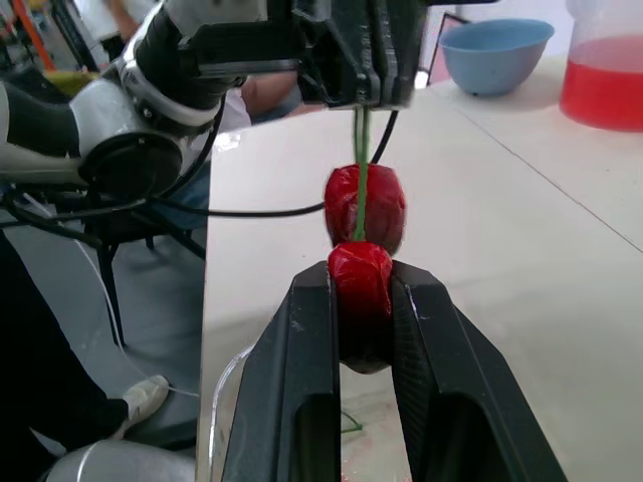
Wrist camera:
Input: How far away does the spot at (546, 116) sit from the point where this was shot, in millimeters?
Output: 542
Input: What's the depth of the spot at (364, 18) in this frame, in millimeters?
Output: 86
Input: Say which is nearer to the lens: the spot at (31, 99) or the spot at (438, 328).
Output: spot at (438, 328)
Input: does the camera sit more than 400mm from the spot at (129, 56)
Output: No
Input: what is distance between the spot at (129, 56) and the spot at (531, 65)
I need it in millimeters.
Output: 567
Input: Estimate the camera's range to the spot at (595, 24). I need it in millimeters.
Output: 458
Input: Find the depth of the spot at (531, 65). I need it in millimeters.
Output: 576
